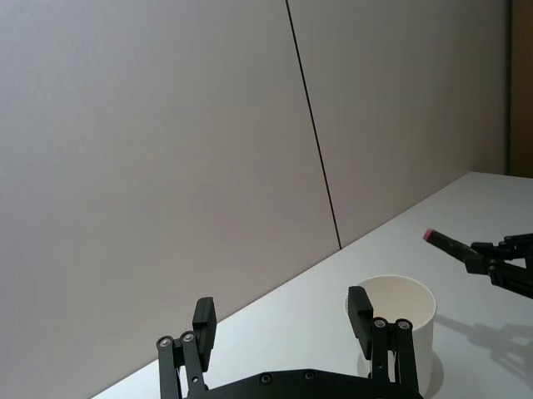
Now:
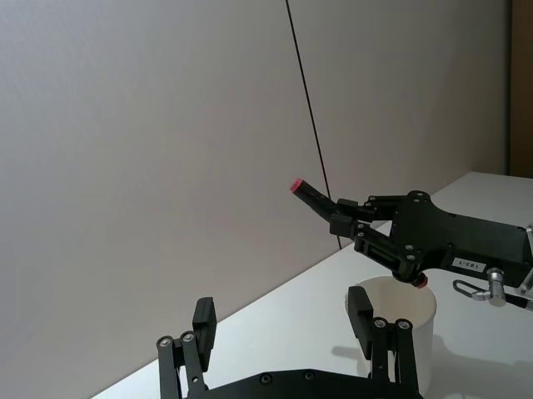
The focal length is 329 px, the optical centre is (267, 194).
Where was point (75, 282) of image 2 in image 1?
[75, 281]
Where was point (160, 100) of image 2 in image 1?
[160, 100]
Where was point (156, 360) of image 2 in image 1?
[156, 360]
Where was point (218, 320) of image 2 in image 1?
[218, 320]
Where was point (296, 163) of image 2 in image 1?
[297, 163]
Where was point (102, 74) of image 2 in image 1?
[102, 74]
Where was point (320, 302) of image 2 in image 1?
[320, 301]
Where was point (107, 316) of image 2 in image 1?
[107, 316]
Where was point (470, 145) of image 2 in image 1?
[469, 146]
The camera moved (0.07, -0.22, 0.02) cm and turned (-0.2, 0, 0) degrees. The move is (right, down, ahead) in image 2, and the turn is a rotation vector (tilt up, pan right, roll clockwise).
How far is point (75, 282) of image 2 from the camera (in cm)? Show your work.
Same point in image 1: (75, 281)
Lens distortion: small
Without the rotation = (75, 281) rotated by (0.2, 0, 0) degrees = (75, 280)
Disparity in y = 280 - 282 = -2 px, too small to triangulate
Depth by eye ≈ 41.9 cm
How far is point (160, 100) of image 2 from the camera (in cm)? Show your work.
Same point in image 1: (160, 100)
Lens distortion: small
Without the rotation = (160, 100) rotated by (0.2, 0, 0) degrees = (160, 99)
Disparity in y = 99 - 100 = -1 px, too small to triangulate
Depth by eye ≈ 43.4 cm
